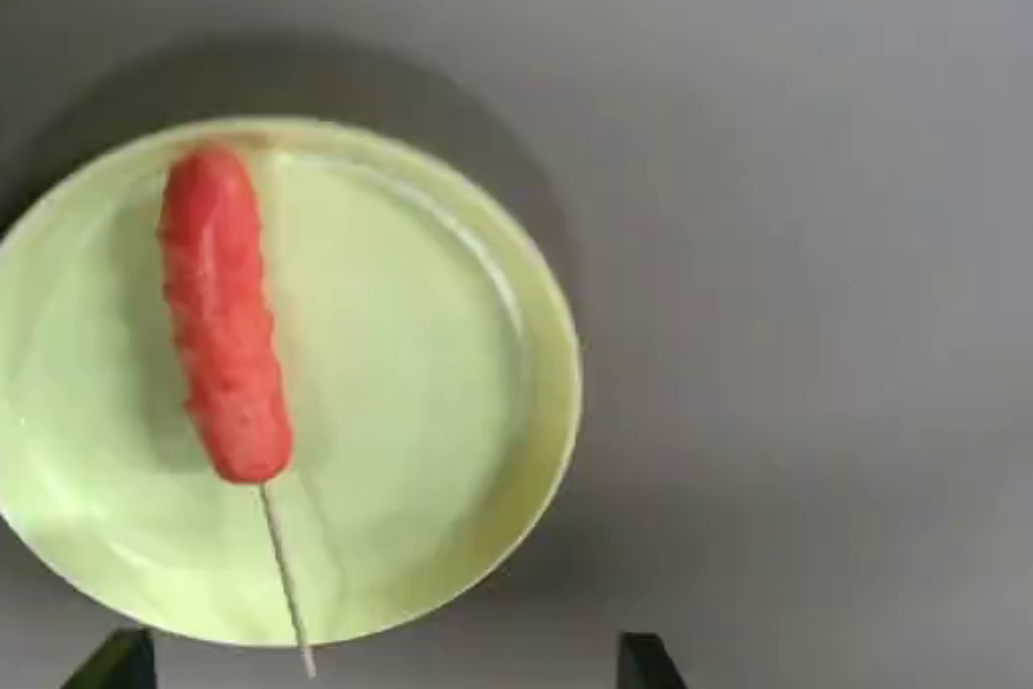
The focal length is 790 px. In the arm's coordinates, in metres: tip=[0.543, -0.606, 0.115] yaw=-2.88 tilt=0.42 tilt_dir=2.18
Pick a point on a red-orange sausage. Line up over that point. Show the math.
Red-orange sausage: at (225, 313)
Going straight down, the gripper lands at: (359, 371)
Error right in the image ≈ -0.036 m
Error up in the image ≈ 0.036 m
Image right, in the arm's axes = (cos(yaw), sin(yaw)) = (cos(-2.88), sin(-2.88)) = (-0.966, -0.259)
Image up, in the arm's axes = (-sin(yaw), cos(yaw)) = (0.259, -0.966)
Move = error right * image right + error up * image up = -0.036 * (-0.966, -0.259) + 0.036 * (0.259, -0.966) = (0.044, -0.025) m
New position = tip + move = (0.543, -0.606) + (0.044, -0.025) = (0.587, -0.631) m
Distance to move = sqrt(0.044^2 + (-0.025)^2) = 0.051 m
Lined up before moving (within 0.02 m)? 0.051 >= 0.02, so no
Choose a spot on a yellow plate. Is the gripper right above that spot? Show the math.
Yellow plate: at (408, 381)
Going straight down, the gripper lands at: (359, 371)
Error right in the image ≈ 0.015 m
Error up in the image ≈ -0.005 m
Image right, in the arm's axes = (cos(yaw), sin(yaw)) = (cos(-2.88), sin(-2.88)) = (-0.966, -0.259)
Image up, in the arm's axes = (-sin(yaw), cos(yaw)) = (0.259, -0.966)
Move = error right * image right + error up * image up = 0.015 * (-0.966, -0.259) + (-0.005) * (0.259, -0.966) = (-0.016, 0.001) m
New position = tip + move = (0.543, -0.606) + (-0.016, 0.001) = (0.527, -0.605) m
Distance to move = sqrt((-0.016)^2 + 0.001^2) = 0.016 m
Lined up (within 0.02 m)? 0.016 < 0.02, so yes
